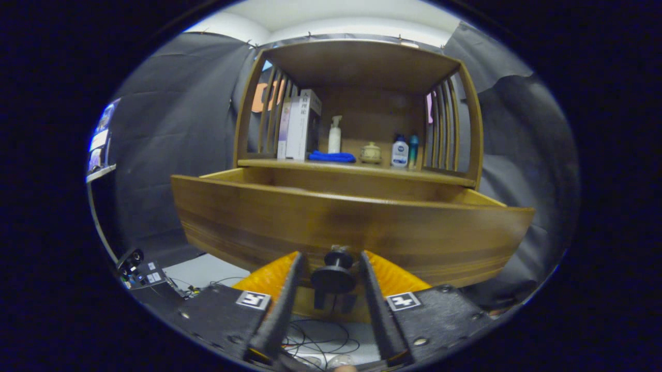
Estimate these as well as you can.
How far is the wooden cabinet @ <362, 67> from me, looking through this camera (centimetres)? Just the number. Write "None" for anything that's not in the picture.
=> 39.3
